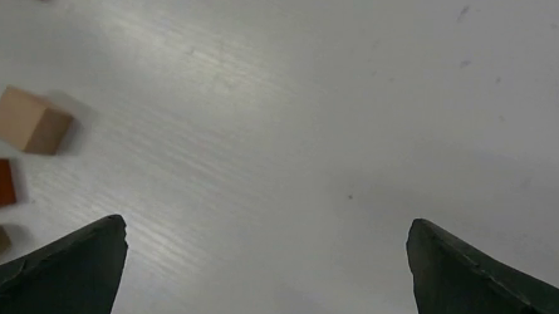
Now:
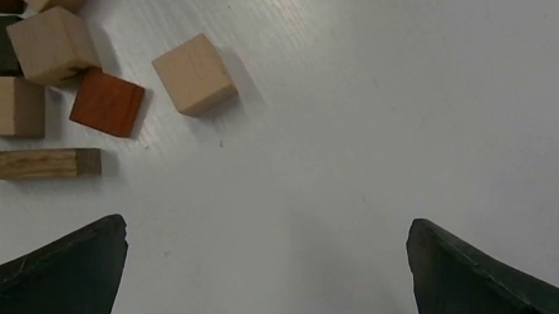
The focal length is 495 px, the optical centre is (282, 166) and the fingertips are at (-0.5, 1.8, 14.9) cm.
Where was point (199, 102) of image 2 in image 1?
[33, 137]
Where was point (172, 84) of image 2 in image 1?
[6, 135]
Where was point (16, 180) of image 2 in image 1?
out of view
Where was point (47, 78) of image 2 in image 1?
out of view
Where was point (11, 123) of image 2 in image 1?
out of view
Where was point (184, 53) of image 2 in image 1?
[0, 107]
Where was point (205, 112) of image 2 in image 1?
[57, 147]
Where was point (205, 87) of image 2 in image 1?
[30, 122]
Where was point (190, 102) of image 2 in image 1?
[24, 140]
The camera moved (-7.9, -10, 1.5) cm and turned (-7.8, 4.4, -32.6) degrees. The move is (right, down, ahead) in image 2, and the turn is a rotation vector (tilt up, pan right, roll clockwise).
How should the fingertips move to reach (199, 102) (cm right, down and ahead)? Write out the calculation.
Same point in image 1: (33, 137)
Lens distortion: small
Corrected for the turn = (33, 137) rotated by (7.8, -4.4, 32.6) degrees = (55, -83)
Parallax in y = -83 - 102 = -185 px
Pixels from centre = -83 - 166 = -249 px
Depth = (focal length * move down - pixels from centre * move ahead) / parallax = (495 * (-10) - (-249) * 1.5) / (-185) = (-4950 - (-373.5)) / (-185) = -4576.5 / (-185) = 24.7 cm
Right of the camera = (x - centre x) * depth / focal length = (199 - 282) * 24.7 / 495 = -4.1 cm
Down from the camera = (y - centre y) * depth / focal length = (102 - 166) * 24.7 / 495 = -3.2 cm
From the fingertips = (right, down, depth) - fingertips = (-4.1, -3.2, 24.7) - (-0.5, 1.8, 14.9) = (-3.6, -5.0, 9.8) cm
Between the fingers? no
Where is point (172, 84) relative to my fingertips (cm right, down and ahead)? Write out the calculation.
Same point in image 1: (6, 135)
Lens distortion: small
Corrected for the turn = (6, 135) rotated by (7.8, -4.4, 32.6) degrees = (30, -102)
Parallax in y = -102 - 84 = -186 px
Pixels from centre = -102 - 166 = -268 px
Depth = (focal length * move down - pixels from centre * move ahead) / parallax = (495 * (-10) - (-268) * 1.5) / (-186) = (-4950 - (-402)) / (-186) = -4548 / (-186) = 24.5 cm
Right of the camera = (x - centre x) * depth / focal length = (172 - 282) * 24.5 / 495 = -5.4 cm
Down from the camera = (y - centre y) * depth / focal length = (84 - 166) * 24.5 / 495 = -4.1 cm
From the fingertips = (right, down, depth) - fingertips = (-5.4, -4.1, 24.5) - (-0.5, 1.8, 14.9) = (-4.9, -5.9, 9.6) cm
Between the fingers? no
